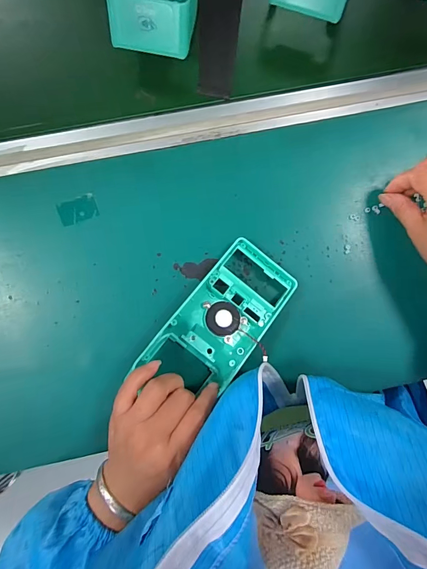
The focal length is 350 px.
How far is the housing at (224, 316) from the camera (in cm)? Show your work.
Edge pixels: (242, 237), (132, 370)
Real size ≈ 17.5 cm
Size in the image = √((242 − 132)² + (370 − 237)²) = 173 px
Depth = focal length × real size / size in the image = 350 × 17.5 / 173 = 35.4 cm
